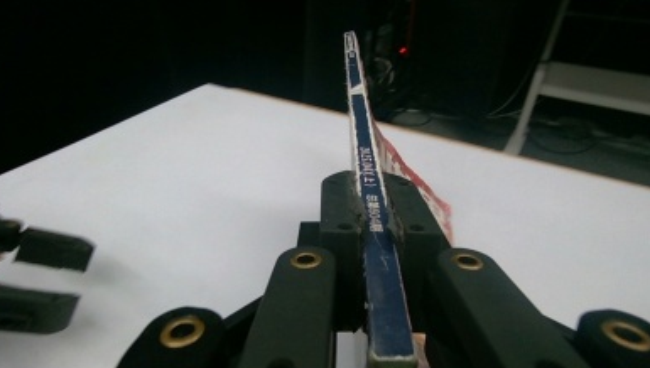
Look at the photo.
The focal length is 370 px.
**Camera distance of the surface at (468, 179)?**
386 millimeters.

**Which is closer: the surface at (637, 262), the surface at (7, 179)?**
The surface at (637, 262).

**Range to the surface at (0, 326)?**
188 millimeters.

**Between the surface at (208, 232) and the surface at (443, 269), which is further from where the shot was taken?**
The surface at (208, 232).

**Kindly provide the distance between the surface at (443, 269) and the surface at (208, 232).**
292 millimeters.

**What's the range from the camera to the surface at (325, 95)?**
1517 millimeters.

